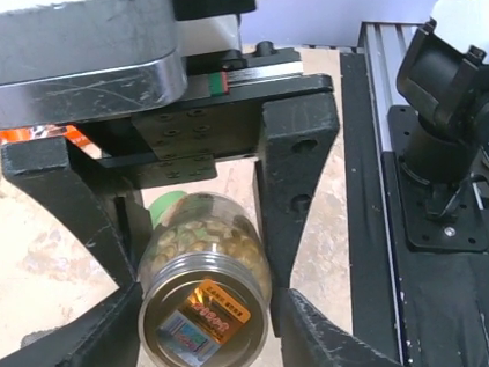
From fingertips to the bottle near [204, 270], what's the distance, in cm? Roughly 1.9 cm
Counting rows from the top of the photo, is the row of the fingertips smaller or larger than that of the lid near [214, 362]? Smaller
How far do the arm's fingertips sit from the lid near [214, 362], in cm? Roughly 1.9 cm
